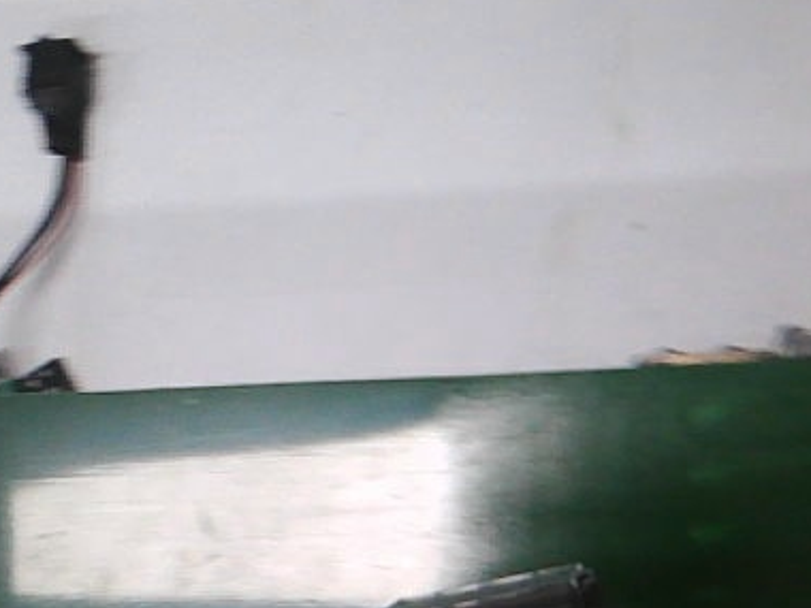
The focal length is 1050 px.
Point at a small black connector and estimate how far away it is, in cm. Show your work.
Location: (60, 65)
Endpoints: (52, 151), (58, 38)
Apparent span = √((58 - 52)² + (151 - 38)²) = 113 px
True span ≈ 3.7 cm
Distance = focal length · true span / apparent span = 1050 · 3.7 / 113 = 34.4 cm
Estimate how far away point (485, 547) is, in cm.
26.4
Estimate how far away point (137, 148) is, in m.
0.36
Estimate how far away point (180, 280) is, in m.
0.36
